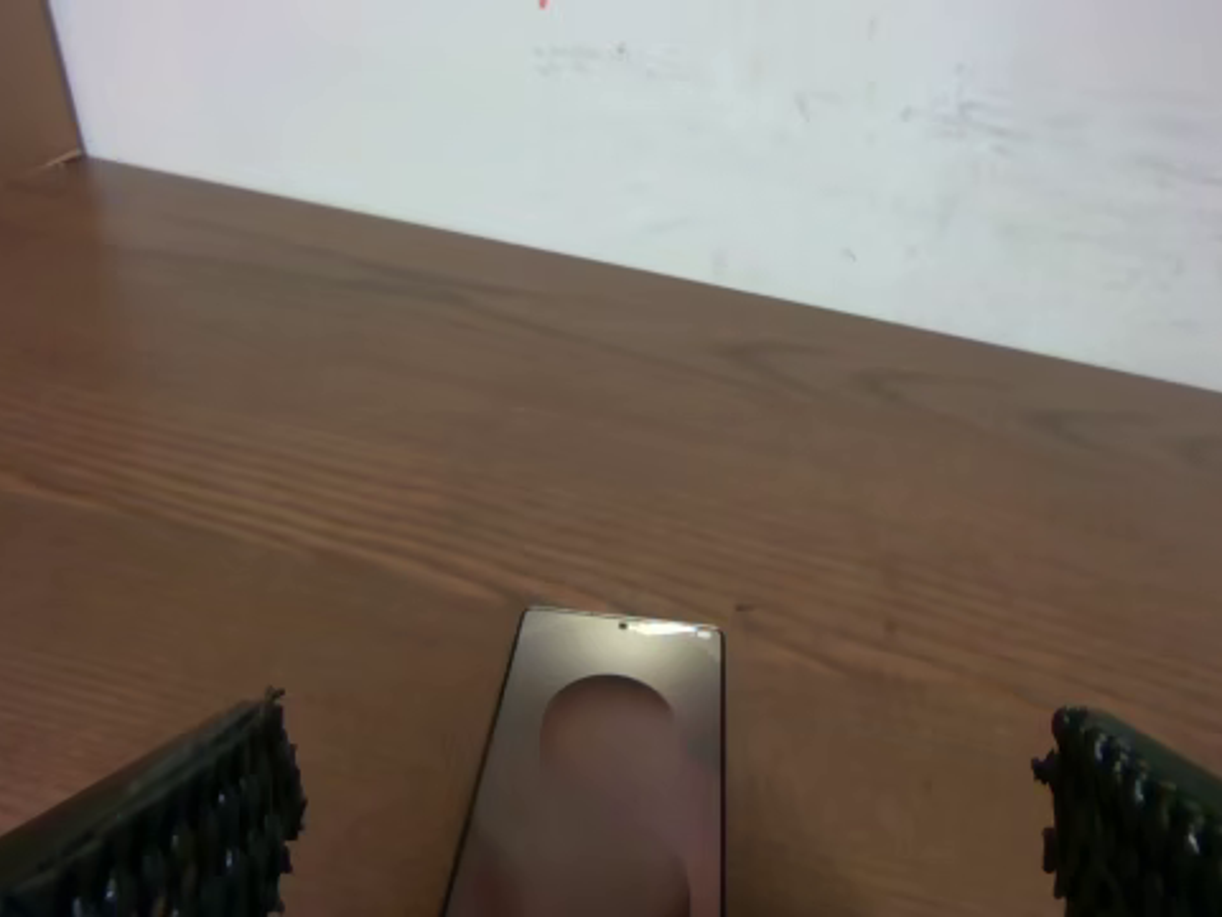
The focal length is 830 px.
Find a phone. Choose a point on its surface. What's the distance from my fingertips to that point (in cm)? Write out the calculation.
Where the fingertips would meet: at (685, 753), depth ≈ 9.5 cm
Phone: at (599, 816), depth ≈ 25.5 cm
Forward = object depth - fingertip depth = 25.5 - 9.5 = 16.0 cm
Right of the fingertips ≈ -2.8 cm
Down from the fingertips ≈ 7.7 cm
Straight-line distance = √(forward² + right² + down²) = √(16.0² + (-2.8)² + 7.7²) = 18.0 cm
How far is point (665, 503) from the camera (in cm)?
38.9
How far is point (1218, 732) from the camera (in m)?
0.33
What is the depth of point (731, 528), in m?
0.38
